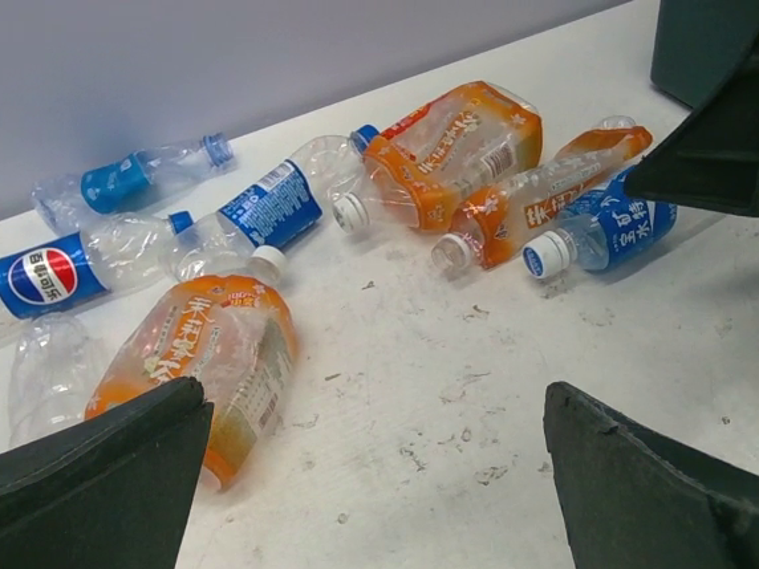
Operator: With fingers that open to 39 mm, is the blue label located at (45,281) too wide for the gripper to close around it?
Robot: Yes
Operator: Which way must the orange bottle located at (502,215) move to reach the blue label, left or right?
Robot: Left
